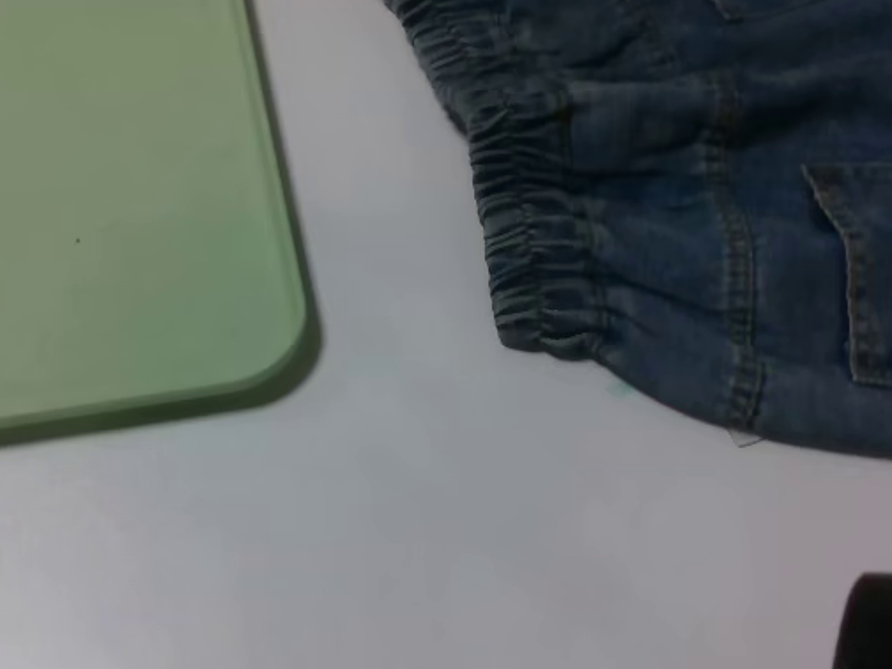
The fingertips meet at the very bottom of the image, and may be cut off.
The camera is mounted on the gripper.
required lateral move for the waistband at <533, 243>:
Right.
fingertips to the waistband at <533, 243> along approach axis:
27.0 centimetres.
